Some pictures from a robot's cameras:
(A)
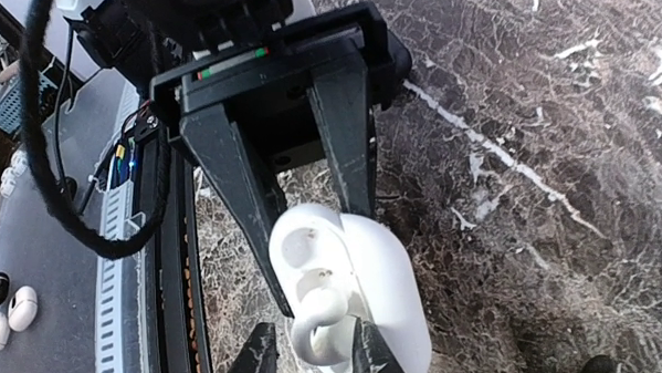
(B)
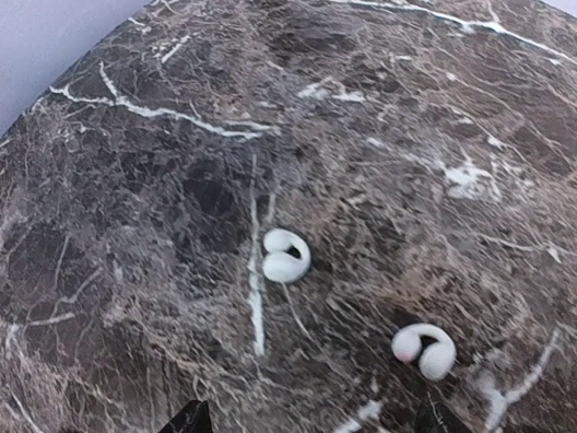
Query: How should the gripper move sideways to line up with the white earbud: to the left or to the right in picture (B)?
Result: Right
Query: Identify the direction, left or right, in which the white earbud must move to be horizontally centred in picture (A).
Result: Right
